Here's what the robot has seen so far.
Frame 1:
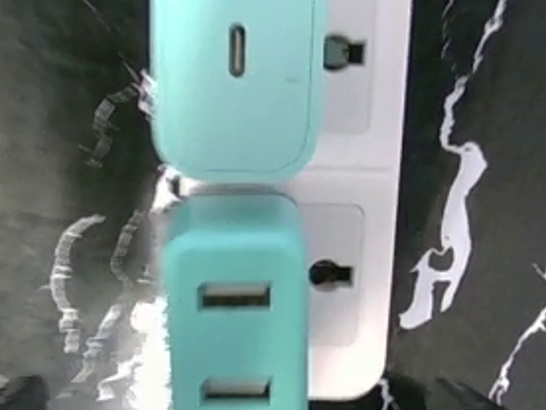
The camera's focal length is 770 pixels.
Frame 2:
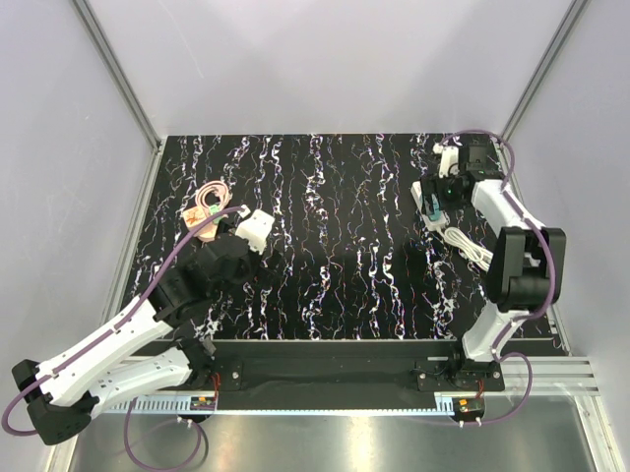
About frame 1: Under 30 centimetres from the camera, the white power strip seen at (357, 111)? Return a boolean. true
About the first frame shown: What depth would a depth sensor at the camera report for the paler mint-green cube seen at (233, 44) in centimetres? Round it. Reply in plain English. Around 13 centimetres.
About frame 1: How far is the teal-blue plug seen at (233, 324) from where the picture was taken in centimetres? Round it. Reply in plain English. Estimated at 13 centimetres.
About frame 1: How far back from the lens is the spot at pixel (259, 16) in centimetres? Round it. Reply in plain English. 13 centimetres or so.
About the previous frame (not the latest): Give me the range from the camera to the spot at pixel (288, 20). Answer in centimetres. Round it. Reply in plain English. Close to 13 centimetres.
